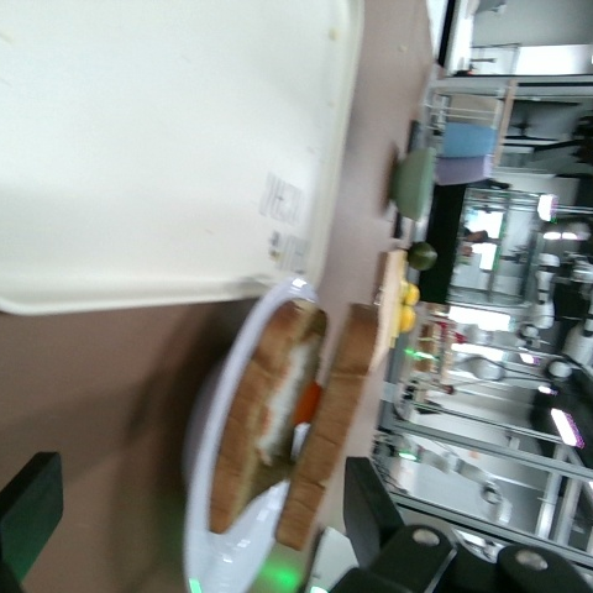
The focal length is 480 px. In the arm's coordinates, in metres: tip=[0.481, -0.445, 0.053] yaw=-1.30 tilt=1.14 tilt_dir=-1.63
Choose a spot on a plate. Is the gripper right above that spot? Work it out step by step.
Plate: at (224, 562)
Where the gripper would land: (74, 437)
Offset right in the image ≈ 0.080 m
Offset up in the image ≈ -0.148 m
Image right, in the arm's axes = (cos(yaw), sin(yaw)) = (cos(-1.30), sin(-1.30)) = (0.267, -0.964)
Image up, in the arm's axes = (-sin(yaw), cos(yaw)) = (0.964, 0.267)
Move = offset right · image right + offset up · image up = 0.080 · (0.267, -0.964) + (-0.148) · (0.964, 0.267) = (-0.121, -0.117) m
Target = tip + move = (0.481, -0.445) + (-0.121, -0.117) = (0.360, -0.562) m
Distance to move = √((-0.121)² + (-0.117)²) = 0.168 m
Lined up (within 0.02 m)? 0.168 ≥ 0.02, so no
